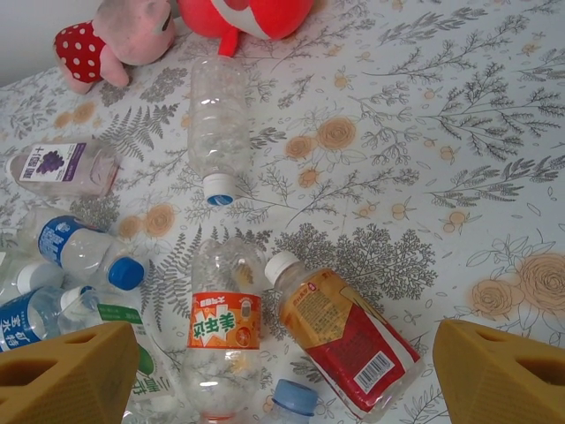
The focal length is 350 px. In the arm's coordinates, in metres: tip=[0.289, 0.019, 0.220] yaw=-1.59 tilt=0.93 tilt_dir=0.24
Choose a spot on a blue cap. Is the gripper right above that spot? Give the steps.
Blue cap: pixel (293, 397)
Where the gripper would land: (361, 354)
Offset right in the image ≈ -0.052 m
Offset up in the image ≈ -0.027 m
Image right, in the arm's axes = (cos(yaw), sin(yaw)) = (cos(-1.59), sin(-1.59)) = (-0.019, -1.000)
Image up, in the arm's axes = (-sin(yaw), cos(yaw)) = (1.000, -0.019)
Move = offset right × image right + offset up × image up = -0.052 × (-0.019, -1.000) + (-0.027) × (1.000, -0.019) = (-0.026, 0.053) m
New position = tip + move = (0.289, 0.019) + (-0.026, 0.053) = (0.263, 0.072) m
Length of the move = √((-0.026)² + 0.053²) = 0.059 m
Lined up (within 0.02 m)? 0.059 ≥ 0.02, so no
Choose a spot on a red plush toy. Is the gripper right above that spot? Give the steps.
Red plush toy: pixel (269, 19)
Where the gripper would land: (361, 354)
Offset right in the image ≈ -0.067 m
Offset up in the image ≈ 0.341 m
Image right, in the arm's axes = (cos(yaw), sin(yaw)) = (cos(-1.59), sin(-1.59)) = (-0.019, -1.000)
Image up, in the arm's axes = (-sin(yaw), cos(yaw)) = (1.000, -0.019)
Move = offset right × image right + offset up × image up = -0.067 × (-0.019, -1.000) + 0.341 × (1.000, -0.019) = (0.342, 0.061) m
New position = tip + move = (0.289, 0.019) + (0.342, 0.061) = (0.631, 0.080) m
Length of the move = √(0.342² + 0.061²) = 0.347 m
Lined up (within 0.02 m)? 0.347 ≥ 0.02, so no
